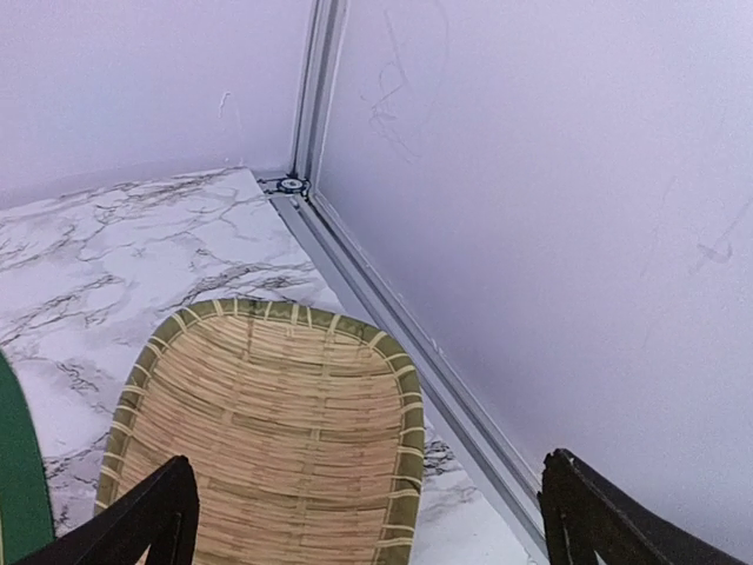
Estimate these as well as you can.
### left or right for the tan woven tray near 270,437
Left.

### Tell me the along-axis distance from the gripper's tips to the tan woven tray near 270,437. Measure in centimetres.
Approx. 9 cm.

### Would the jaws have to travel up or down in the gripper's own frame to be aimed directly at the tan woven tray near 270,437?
Down.

